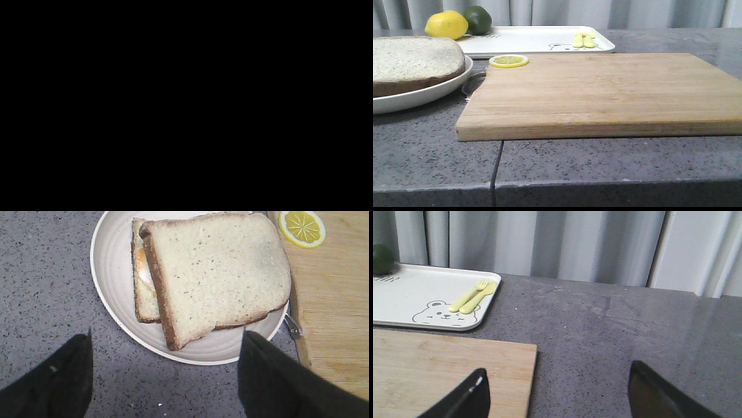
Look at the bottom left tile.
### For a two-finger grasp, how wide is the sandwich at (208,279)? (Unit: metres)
0.106 m or so.

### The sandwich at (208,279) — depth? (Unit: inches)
Somewhere near 11.6 in.

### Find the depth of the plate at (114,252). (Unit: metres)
Its depth is about 0.327 m.

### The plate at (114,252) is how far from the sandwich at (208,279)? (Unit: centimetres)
About 9.8 cm apart.

